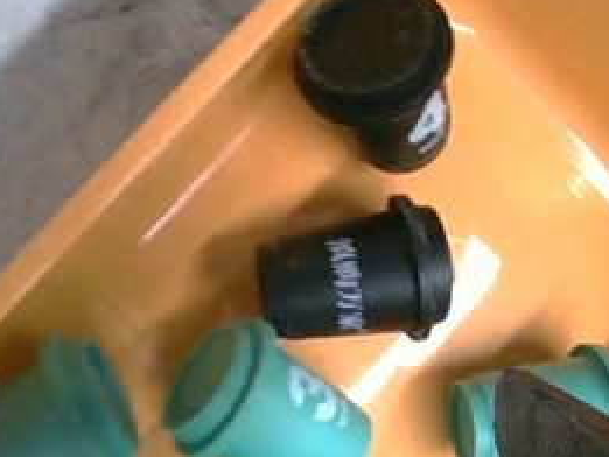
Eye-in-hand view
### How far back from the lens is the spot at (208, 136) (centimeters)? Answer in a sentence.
Seen from the camera, the spot at (208, 136) lies at a depth of 23.1 centimeters.

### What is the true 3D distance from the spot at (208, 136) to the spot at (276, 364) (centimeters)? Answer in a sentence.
A straight line from the spot at (208, 136) to the spot at (276, 364) would be 6.2 centimeters long.

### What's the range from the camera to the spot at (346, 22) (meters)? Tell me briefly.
The spot at (346, 22) is at a depth of 0.208 meters.

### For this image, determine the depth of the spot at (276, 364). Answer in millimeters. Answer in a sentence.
Relative to the camera, the spot at (276, 364) sits at a depth of 208 millimeters.

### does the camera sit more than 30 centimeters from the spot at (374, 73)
No.

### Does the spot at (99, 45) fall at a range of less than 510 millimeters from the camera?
Yes.

